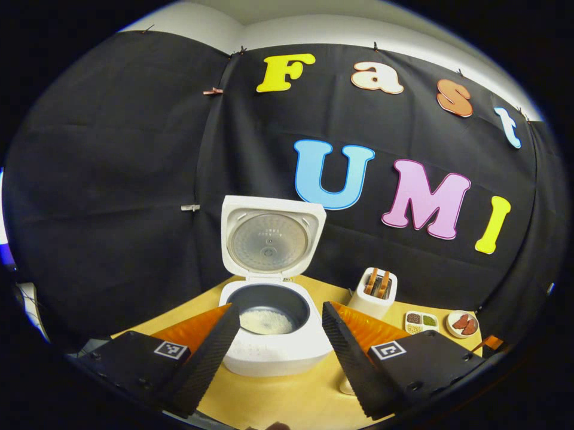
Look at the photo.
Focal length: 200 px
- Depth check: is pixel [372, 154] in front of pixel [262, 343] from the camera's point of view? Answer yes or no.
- No
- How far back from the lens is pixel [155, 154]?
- ~65.4 cm
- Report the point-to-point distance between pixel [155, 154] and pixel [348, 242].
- ~92.9 cm
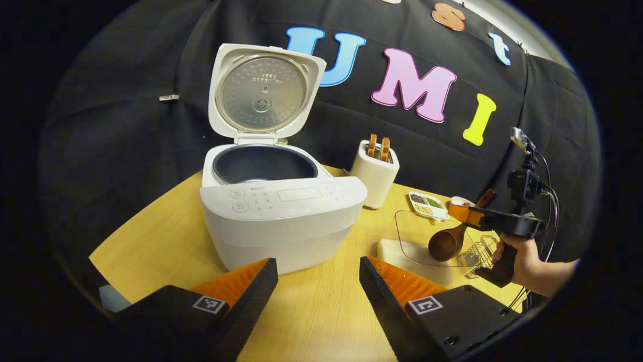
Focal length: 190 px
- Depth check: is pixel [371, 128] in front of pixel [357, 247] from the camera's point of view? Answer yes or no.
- No
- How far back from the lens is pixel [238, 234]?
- ~17.6 cm
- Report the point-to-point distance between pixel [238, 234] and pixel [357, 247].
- ~28.6 cm
